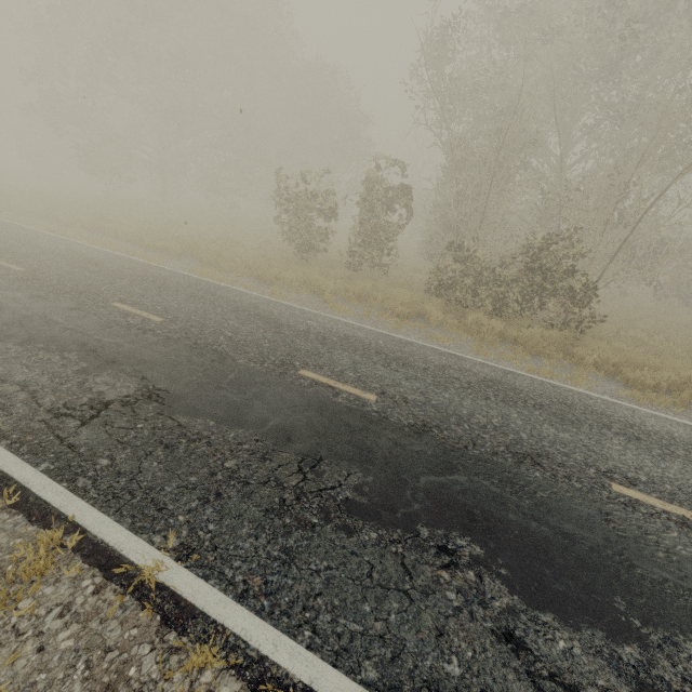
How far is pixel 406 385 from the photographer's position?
650cm

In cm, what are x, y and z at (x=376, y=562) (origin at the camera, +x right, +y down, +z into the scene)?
(29, 206, 329)

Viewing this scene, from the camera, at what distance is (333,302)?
38.7ft

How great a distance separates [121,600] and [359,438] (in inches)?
117

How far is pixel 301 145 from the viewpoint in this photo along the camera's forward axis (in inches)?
1293

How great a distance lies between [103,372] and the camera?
214 inches

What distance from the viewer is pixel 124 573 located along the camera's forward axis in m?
2.98

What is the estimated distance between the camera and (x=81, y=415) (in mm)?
4516

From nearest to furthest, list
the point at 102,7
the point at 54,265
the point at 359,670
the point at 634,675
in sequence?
the point at 359,670 < the point at 634,675 < the point at 54,265 < the point at 102,7

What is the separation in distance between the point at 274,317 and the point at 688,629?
8.25 meters

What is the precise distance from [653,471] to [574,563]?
2.82 metres

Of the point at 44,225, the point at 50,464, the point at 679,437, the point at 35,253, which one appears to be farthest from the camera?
the point at 44,225

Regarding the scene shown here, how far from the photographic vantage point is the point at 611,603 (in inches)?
128

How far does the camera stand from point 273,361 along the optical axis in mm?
6531

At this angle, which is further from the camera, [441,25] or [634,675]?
[441,25]

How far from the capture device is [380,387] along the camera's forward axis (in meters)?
6.26

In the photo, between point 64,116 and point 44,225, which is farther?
point 64,116

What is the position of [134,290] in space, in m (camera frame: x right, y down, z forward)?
(-5.50, -1.45, 9.00)

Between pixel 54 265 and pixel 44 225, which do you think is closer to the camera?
pixel 54 265

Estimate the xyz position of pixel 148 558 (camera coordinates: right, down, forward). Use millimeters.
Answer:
(-1750, 1884, 3068)

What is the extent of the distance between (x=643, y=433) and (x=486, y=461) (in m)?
3.80

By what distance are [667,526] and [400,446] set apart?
3312 millimetres
